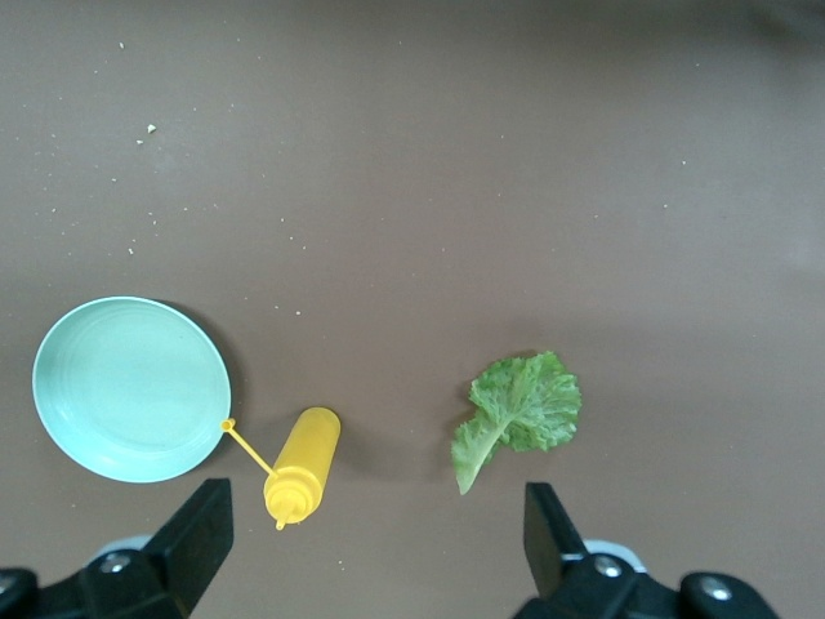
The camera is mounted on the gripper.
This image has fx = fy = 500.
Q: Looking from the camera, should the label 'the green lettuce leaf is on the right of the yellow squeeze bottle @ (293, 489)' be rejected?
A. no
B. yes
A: A
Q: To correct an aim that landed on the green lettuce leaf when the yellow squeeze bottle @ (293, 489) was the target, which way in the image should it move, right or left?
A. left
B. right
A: A
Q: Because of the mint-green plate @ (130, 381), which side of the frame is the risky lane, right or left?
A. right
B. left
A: B
